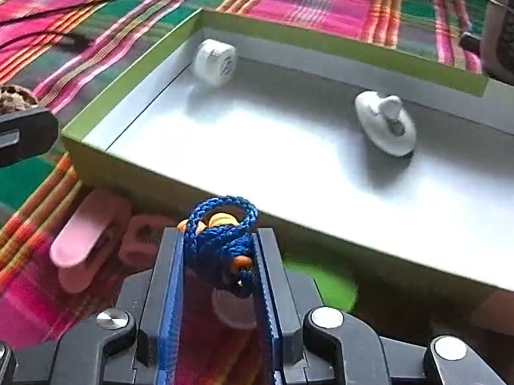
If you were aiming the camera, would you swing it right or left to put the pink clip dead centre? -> Left
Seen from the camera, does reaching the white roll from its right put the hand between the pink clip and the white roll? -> No
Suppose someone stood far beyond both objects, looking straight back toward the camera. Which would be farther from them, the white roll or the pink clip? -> The pink clip
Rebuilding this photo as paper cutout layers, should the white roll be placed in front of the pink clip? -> No
